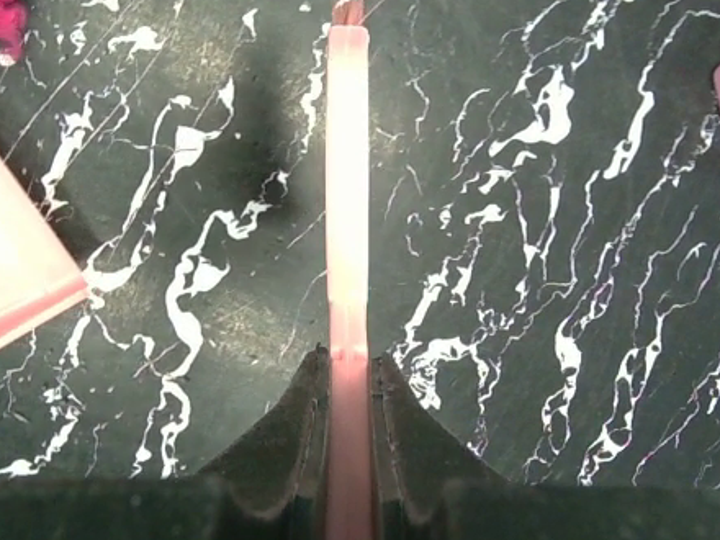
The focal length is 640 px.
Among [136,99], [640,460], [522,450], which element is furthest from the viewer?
[640,460]

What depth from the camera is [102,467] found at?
1.040 ft

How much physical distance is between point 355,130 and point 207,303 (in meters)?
0.193

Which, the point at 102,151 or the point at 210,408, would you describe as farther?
the point at 210,408

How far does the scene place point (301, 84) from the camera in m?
0.301

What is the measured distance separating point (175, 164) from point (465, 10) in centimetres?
15.8

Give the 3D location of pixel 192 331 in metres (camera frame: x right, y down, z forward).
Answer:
(-0.082, 0.030, 0.314)

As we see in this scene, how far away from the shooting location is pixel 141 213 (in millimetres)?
294

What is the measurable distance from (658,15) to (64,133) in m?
0.307

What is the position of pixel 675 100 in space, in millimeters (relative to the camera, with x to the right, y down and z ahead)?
(178, -96, 362)

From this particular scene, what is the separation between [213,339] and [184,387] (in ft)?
0.093

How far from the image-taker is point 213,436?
1.082ft

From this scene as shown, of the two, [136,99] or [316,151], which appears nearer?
[136,99]

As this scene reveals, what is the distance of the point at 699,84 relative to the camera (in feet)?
1.196

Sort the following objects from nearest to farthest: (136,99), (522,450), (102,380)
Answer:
1. (136,99)
2. (102,380)
3. (522,450)

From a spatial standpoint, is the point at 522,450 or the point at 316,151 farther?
the point at 522,450

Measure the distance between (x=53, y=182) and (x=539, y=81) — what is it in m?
0.242

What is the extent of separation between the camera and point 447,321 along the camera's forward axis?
0.354 m

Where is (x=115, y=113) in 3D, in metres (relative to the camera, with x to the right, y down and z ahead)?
(-0.107, -0.068, 0.281)

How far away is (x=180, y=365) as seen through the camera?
0.316m

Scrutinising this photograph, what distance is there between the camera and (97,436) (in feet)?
1.026

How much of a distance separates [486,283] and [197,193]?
16.2cm

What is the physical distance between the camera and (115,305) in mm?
300
